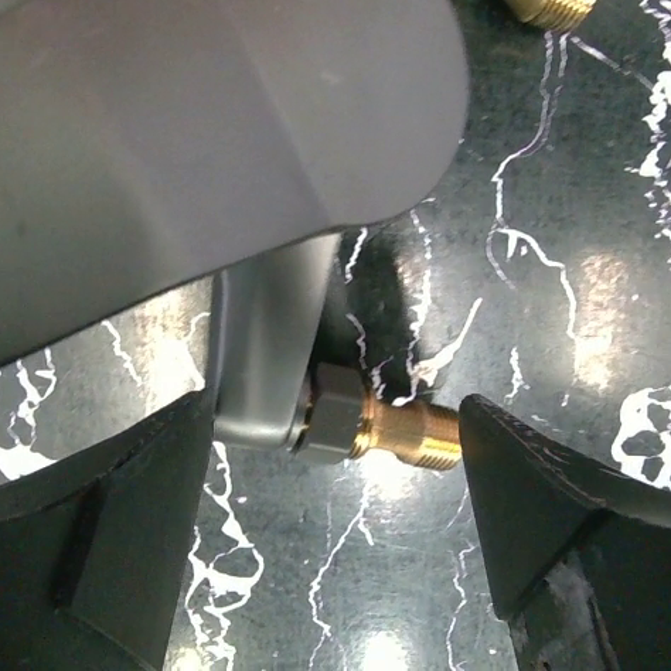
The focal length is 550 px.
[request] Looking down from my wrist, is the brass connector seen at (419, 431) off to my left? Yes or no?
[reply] No
